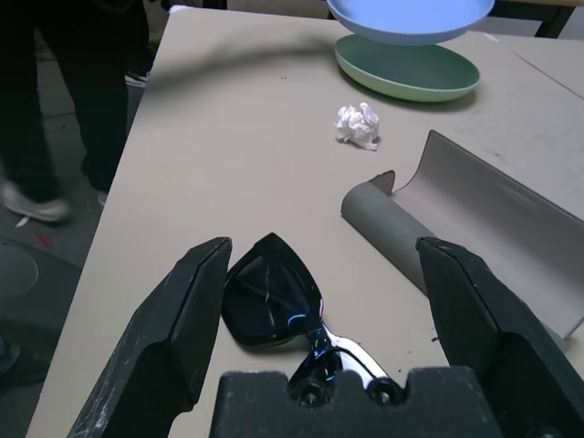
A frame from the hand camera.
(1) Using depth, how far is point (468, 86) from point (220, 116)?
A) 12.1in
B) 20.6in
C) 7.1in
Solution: A
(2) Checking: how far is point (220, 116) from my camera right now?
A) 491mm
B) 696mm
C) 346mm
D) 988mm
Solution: C
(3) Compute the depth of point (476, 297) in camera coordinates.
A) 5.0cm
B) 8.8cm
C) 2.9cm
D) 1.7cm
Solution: B
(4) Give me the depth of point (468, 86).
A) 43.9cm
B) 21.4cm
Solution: A
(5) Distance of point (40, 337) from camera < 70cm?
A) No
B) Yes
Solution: B
